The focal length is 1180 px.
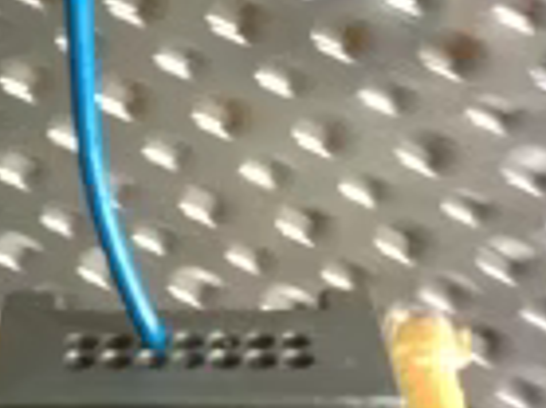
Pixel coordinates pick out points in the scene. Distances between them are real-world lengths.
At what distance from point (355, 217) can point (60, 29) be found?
0.221 ft

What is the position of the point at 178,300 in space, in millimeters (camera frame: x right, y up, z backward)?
(-20, -20, -245)

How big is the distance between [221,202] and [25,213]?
0.042 m

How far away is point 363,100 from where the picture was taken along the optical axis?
220mm

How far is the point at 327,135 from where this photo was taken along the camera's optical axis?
22.5 cm

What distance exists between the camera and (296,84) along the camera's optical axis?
0.728ft

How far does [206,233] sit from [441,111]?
0.173ft

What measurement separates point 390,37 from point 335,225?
40 millimetres

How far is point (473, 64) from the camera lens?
21.4 cm

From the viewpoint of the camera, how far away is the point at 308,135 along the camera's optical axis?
225 millimetres

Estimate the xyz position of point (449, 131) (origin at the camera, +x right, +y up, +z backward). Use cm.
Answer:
(3.2, 1.3, -22.0)

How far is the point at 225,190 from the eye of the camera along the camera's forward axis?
232 millimetres

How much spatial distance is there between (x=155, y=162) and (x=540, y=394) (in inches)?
3.55

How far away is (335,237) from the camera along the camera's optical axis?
0.233 metres

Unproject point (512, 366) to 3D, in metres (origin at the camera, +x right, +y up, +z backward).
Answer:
(0.047, -0.032, -0.241)

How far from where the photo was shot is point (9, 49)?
225 millimetres

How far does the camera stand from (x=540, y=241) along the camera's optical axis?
228 millimetres
